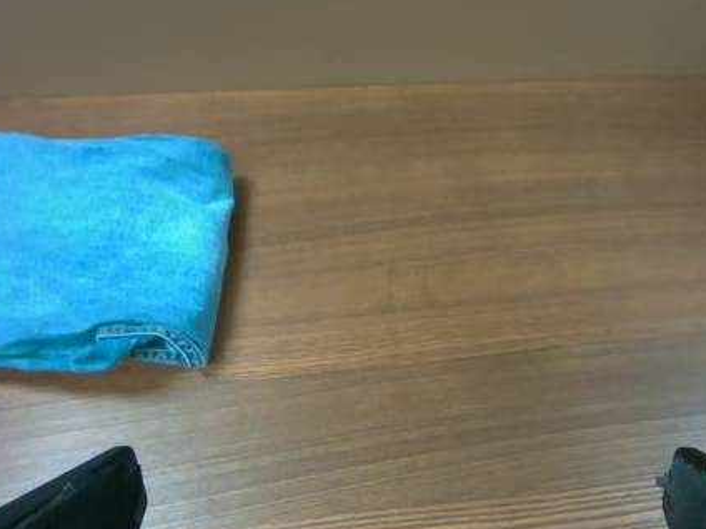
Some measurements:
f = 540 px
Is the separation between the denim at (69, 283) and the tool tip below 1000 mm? yes
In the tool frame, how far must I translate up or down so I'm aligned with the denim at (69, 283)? down 119 mm
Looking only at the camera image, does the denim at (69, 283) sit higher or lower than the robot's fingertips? higher
